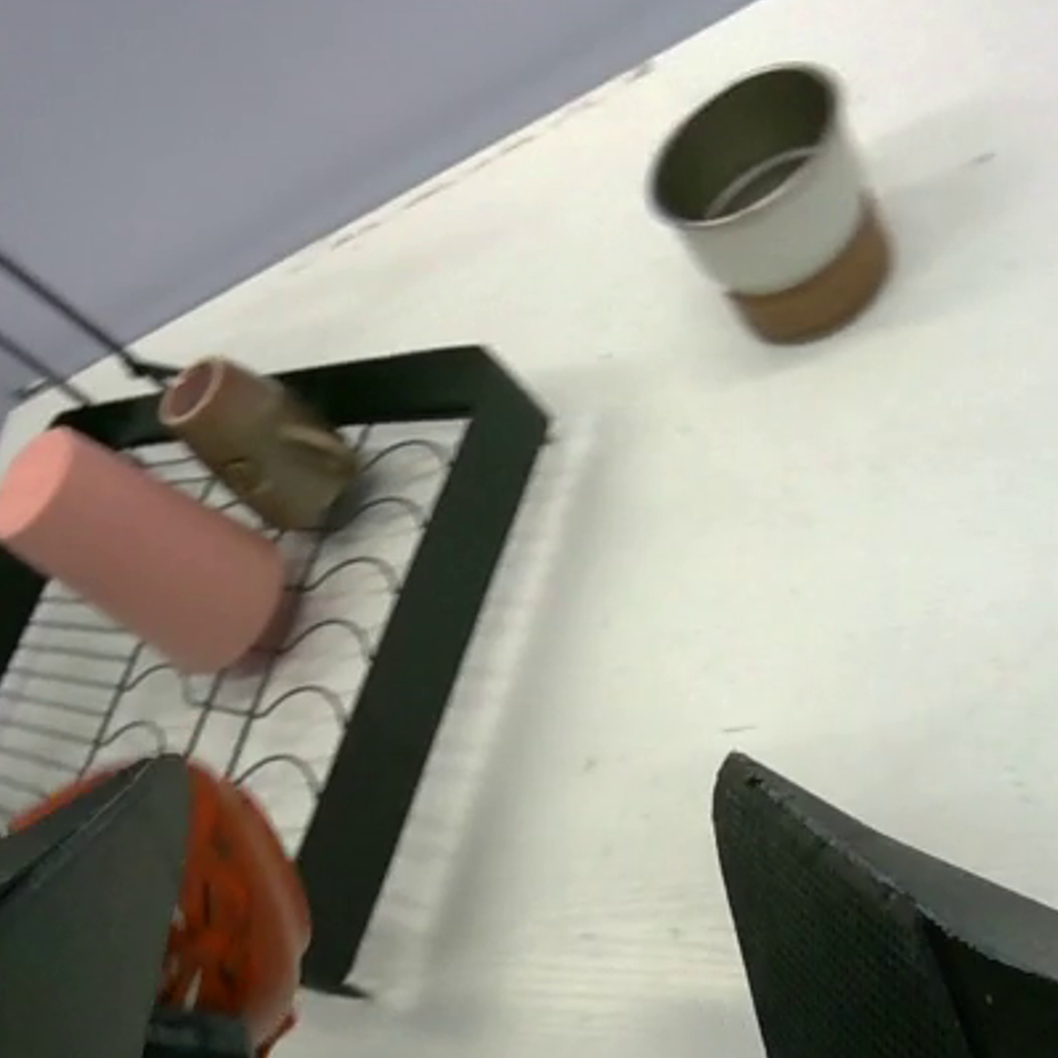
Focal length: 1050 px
Question: The salmon-pink tumbler: how wide (mm)? No need to be exact.
Answer: 68

Question: Compute the real length of the salmon-pink tumbler. Report lengths in mm. No need to be exact.
Answer: 144

Question: What width must the gripper clear to close on the brown cup @ (239, 422) (mm)? No need to be exact.
Answer: 58

Question: How long is the brown cup @ (239, 422) in reality (mm)? No need to be exact.
Answer: 98

